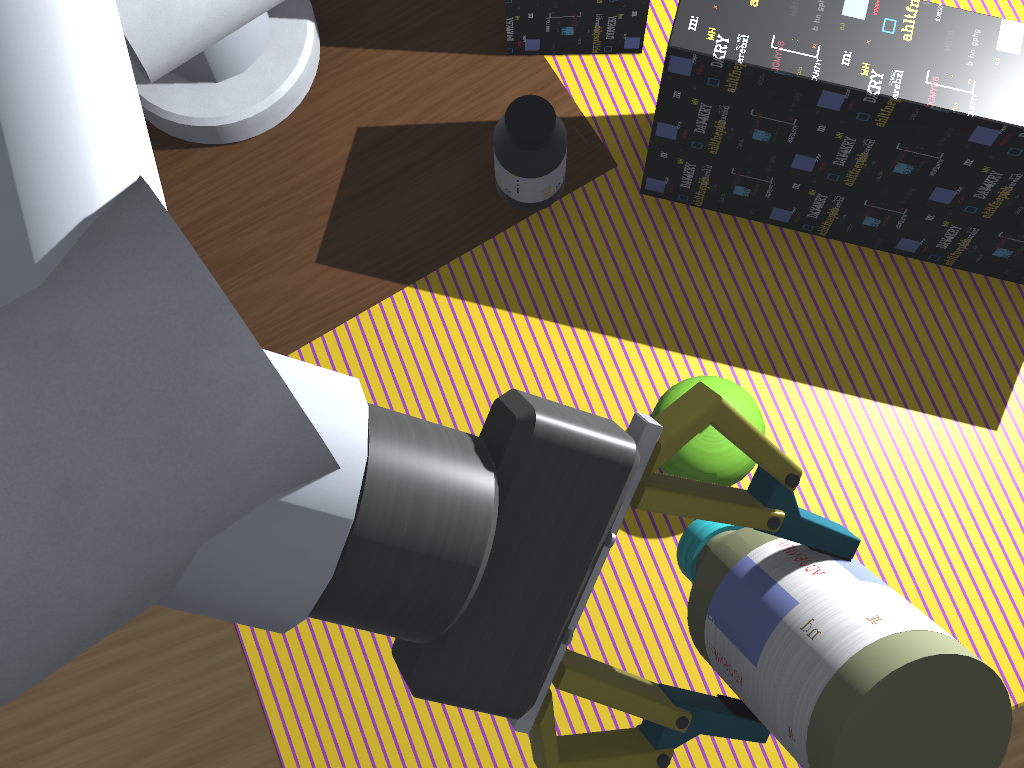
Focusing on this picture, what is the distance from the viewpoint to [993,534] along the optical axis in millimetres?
901

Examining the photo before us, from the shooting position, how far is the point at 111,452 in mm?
365

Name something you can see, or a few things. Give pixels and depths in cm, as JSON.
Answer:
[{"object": "bottle", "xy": [837, 657], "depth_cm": 45.0}]

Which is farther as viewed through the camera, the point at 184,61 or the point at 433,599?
the point at 184,61

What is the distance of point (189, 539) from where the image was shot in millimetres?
385

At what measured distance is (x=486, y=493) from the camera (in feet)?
1.412

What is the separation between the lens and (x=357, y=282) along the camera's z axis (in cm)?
94.6

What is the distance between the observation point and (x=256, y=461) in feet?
1.249

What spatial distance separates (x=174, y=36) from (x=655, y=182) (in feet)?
0.990

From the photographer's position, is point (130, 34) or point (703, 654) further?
point (130, 34)

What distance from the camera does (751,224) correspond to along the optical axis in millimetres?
954

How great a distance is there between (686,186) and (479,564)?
21.51 inches

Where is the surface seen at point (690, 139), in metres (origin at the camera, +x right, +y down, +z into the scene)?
(0.103, -0.141, 0.866)

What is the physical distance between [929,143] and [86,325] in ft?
1.807

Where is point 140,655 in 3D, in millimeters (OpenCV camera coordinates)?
(-372, 272, 1505)

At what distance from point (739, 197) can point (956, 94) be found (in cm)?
18.8

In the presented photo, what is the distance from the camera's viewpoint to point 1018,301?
93.9cm

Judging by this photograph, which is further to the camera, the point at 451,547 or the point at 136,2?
the point at 136,2
